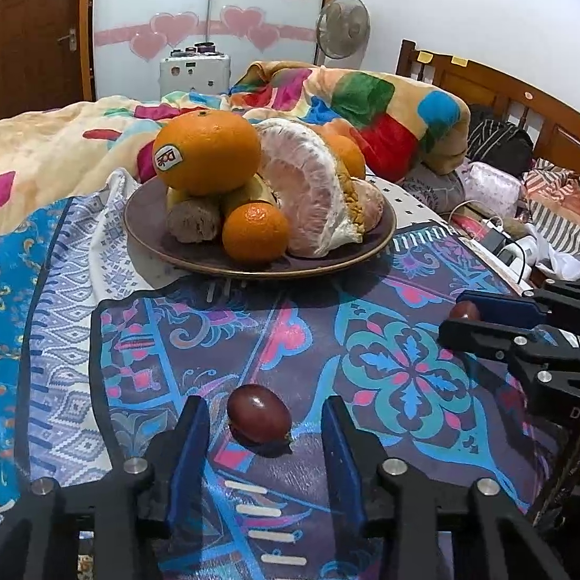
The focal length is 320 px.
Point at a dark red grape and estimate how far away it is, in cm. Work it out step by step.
Location: (259, 415)
Endpoints: (251, 383), (265, 443)
Span in pixels = √((265 − 251)² + (443 − 383)²) = 62 px
Real span ≈ 2.3 cm
Distance = focal length × real span ÷ span in pixels = 320 × 2.3 ÷ 62 = 11.9 cm
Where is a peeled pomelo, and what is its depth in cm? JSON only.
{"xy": [308, 194], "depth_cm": 17.7}
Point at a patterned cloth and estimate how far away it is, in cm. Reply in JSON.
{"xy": [160, 342], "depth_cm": 15.1}
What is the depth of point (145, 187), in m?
0.229
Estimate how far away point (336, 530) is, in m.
0.094
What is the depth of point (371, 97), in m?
0.549
